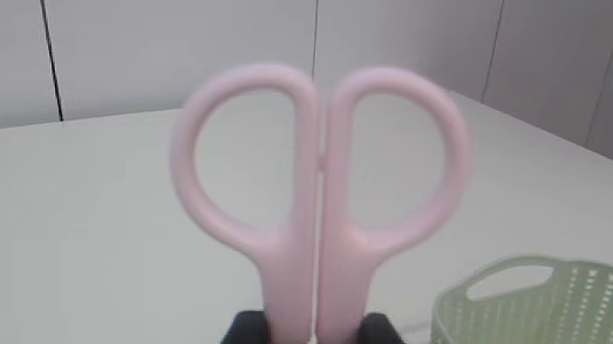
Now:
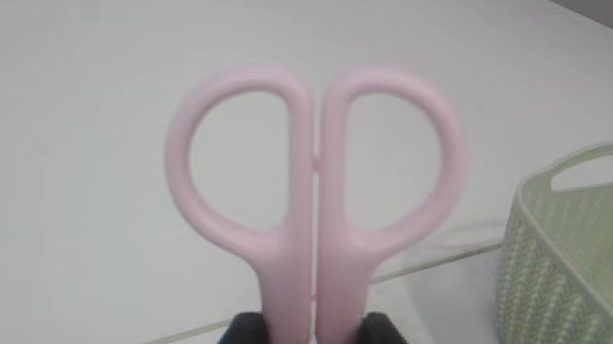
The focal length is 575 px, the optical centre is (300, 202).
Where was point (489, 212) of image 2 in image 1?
[430, 312]
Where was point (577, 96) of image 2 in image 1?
[510, 195]
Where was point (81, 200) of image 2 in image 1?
[53, 325]
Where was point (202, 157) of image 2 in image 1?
[167, 274]
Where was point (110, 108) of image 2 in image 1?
[83, 231]
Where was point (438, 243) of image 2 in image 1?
out of view
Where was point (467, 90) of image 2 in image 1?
[411, 195]
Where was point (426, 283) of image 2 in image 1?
out of view
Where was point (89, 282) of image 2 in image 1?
out of view
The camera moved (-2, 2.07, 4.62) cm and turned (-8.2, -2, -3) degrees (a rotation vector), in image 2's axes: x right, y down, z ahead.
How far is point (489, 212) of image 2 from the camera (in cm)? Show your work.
Match in image 1: (430, 312)
Lens distortion: small
With the camera's turn undone = (430, 312) rotated by (8.2, 2, 3) degrees = (445, 236)
Disparity in x = 445 − 489 = -44 px
Pixels from centre = 445 − 300 = 145 px
Depth = (focal length × move right − pixels from centre × move ahead) / disparity = (575 × (-2) − 145 × 4.62) / (-44) = (-1150 − 669.9) / (-44) = -1819.9 / (-44) = 41.4 cm
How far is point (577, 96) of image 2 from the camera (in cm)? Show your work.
Match in image 1: (510, 195)
Lens distortion: small
With the camera's turn undone = (510, 195) rotated by (8.2, 2, 3) degrees = (538, 123)
Disparity in x = 538 − 577 = -39 px
Pixels from centre = 538 − 300 = 238 px
Depth = (focal length × move right − pixels from centre × move ahead) / disparity = (575 × (-2) − 238 × 4.62) / (-39) = (-1150 − 1099.56) / (-39) = -2249.56 / (-39) = 57.7 cm
